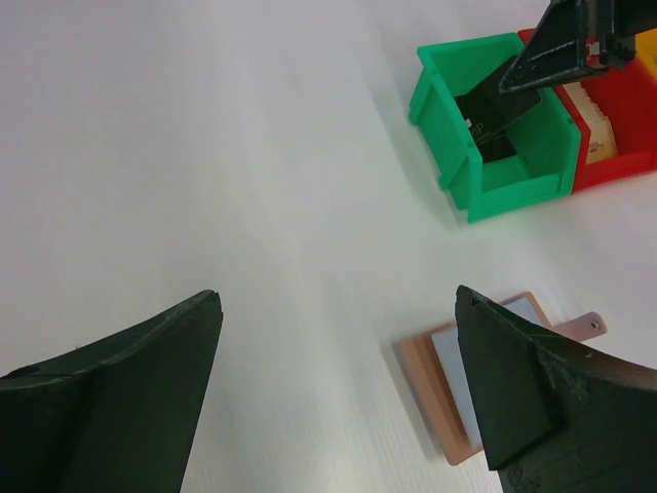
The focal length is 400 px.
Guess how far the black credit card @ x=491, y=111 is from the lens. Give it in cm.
41.9
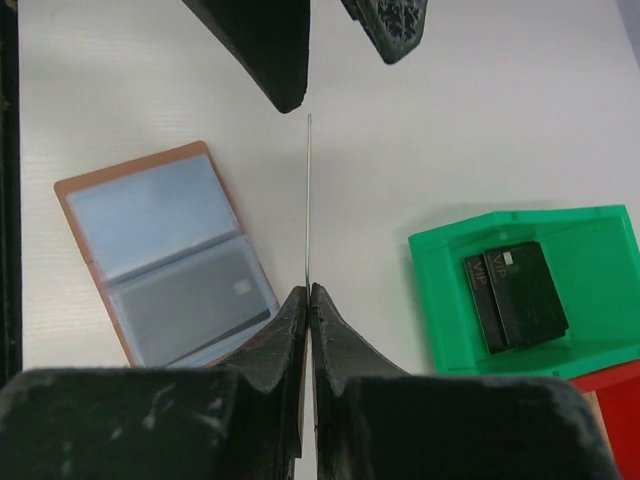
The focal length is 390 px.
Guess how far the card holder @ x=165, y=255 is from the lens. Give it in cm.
26.1
